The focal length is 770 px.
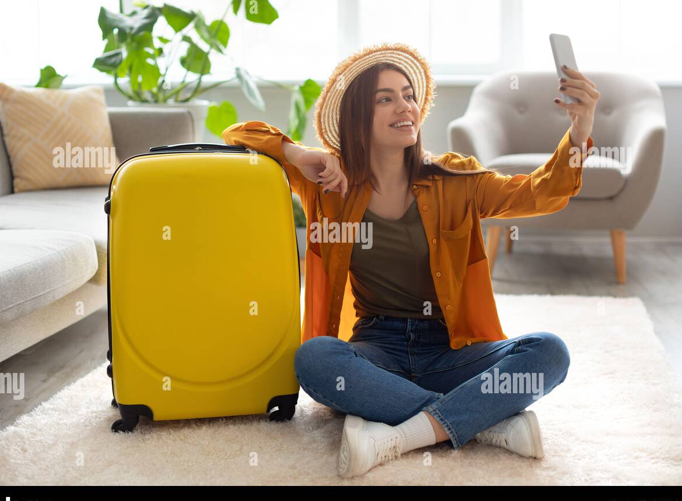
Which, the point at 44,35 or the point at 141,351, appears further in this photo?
the point at 44,35

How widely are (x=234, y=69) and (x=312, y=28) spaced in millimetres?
449

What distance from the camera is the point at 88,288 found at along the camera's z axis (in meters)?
2.21

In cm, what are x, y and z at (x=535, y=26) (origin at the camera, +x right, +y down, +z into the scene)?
(96, -111, 383)

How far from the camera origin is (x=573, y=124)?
1.48 metres

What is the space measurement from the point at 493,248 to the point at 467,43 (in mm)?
1275

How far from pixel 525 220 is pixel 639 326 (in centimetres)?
80

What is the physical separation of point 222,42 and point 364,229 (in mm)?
1895

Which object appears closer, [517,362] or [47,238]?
[517,362]

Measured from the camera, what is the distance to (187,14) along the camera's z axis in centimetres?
316

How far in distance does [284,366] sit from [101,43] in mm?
3006

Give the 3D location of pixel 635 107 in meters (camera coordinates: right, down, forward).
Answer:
(1.26, -0.61, 3.30)

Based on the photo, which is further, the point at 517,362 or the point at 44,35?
the point at 44,35

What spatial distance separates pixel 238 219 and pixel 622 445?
0.89 meters

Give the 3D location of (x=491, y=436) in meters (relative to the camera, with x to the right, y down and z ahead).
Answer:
(0.29, 0.36, 1.50)

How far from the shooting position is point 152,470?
1441mm

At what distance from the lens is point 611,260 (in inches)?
136

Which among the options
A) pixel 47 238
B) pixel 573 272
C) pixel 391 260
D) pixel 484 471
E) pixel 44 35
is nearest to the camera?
pixel 484 471

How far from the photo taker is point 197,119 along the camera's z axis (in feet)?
10.4

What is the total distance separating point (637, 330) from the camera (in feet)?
7.71

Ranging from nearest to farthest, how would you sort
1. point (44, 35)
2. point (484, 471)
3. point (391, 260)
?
point (484, 471) → point (391, 260) → point (44, 35)

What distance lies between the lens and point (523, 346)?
1.52m

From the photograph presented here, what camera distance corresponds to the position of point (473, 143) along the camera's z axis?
10.1ft
